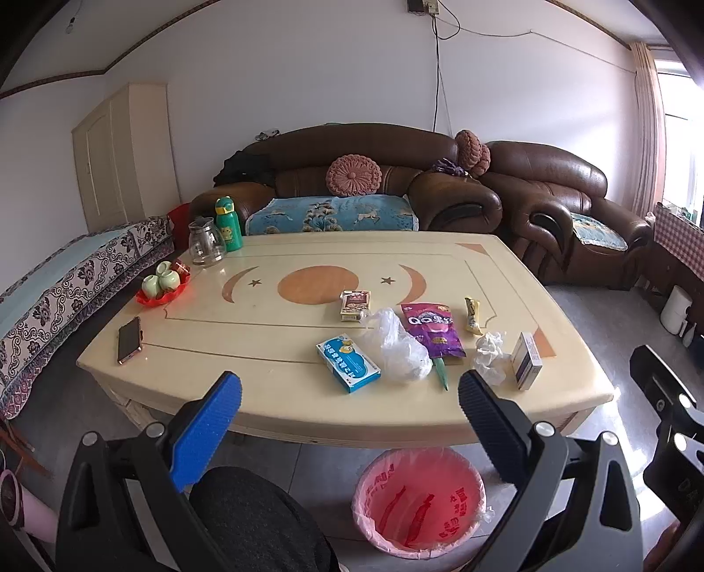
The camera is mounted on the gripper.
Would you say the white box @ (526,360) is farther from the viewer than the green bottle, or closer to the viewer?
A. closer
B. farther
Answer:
A
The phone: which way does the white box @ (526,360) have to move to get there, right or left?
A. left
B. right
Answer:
A
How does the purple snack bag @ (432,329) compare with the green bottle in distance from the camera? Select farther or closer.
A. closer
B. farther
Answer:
A
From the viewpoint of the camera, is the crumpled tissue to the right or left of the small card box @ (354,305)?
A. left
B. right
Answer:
B
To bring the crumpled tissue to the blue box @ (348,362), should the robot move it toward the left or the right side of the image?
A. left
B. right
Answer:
A
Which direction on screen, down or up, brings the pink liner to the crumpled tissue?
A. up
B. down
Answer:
A
